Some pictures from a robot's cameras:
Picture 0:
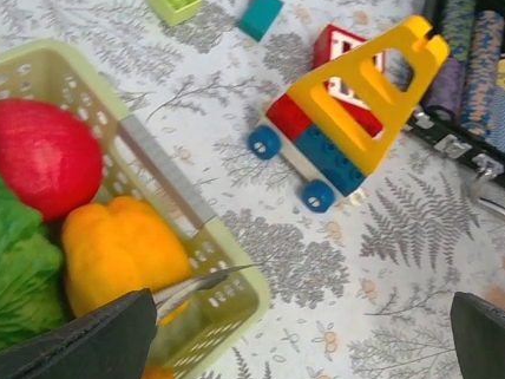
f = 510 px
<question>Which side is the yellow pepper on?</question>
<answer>Left</answer>
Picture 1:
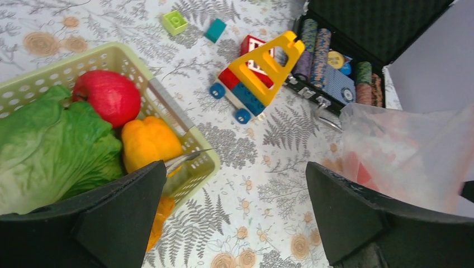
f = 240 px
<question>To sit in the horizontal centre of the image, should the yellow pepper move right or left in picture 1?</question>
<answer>Right</answer>
